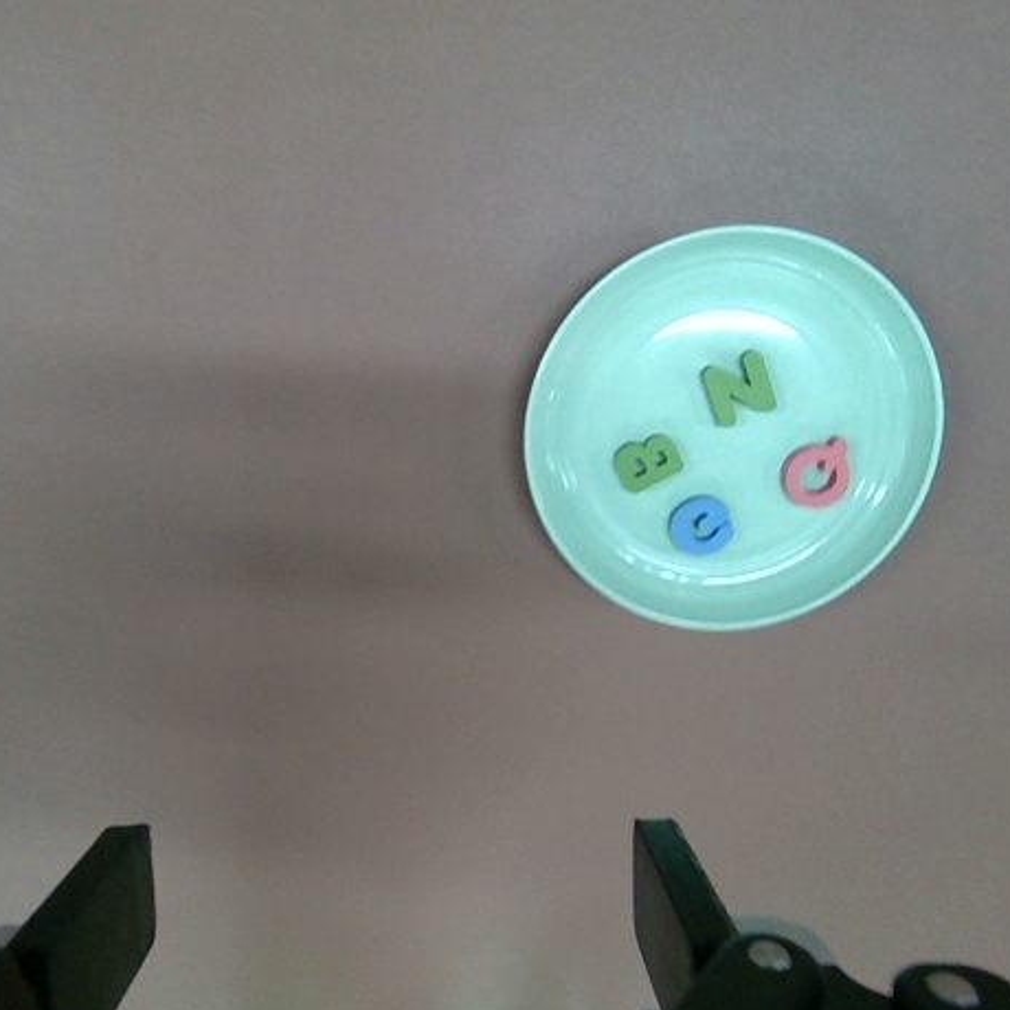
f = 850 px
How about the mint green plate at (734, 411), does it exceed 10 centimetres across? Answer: Yes
